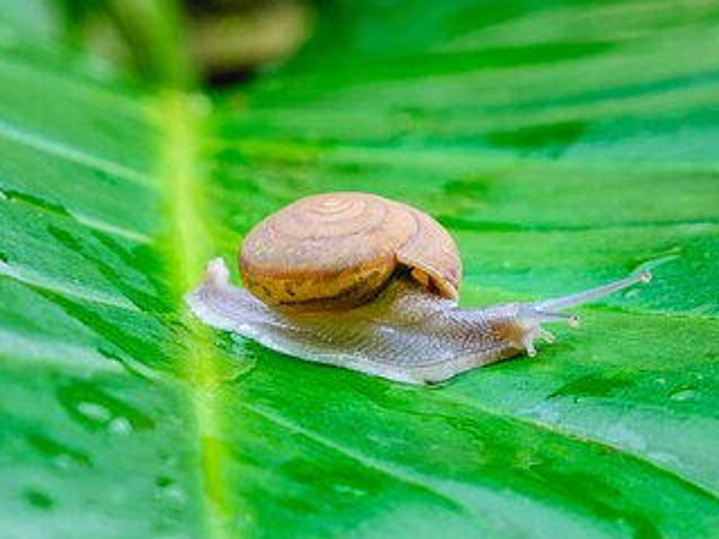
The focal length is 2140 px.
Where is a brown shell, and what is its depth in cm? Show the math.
Pixel: (345, 251)
Edges: (242, 258), (456, 246)
Apparent span = sqrt((456 - 242)**2 + (258 - 246)**2) = 214 px
Actual span ~ 2.4 cm
Distance from the camera = focal length * actual span / apparent span = 2140 * 2.4 / 214 = 24.0 cm
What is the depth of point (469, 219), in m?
0.262
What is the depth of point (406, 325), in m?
0.235
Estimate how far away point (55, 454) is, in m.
0.180
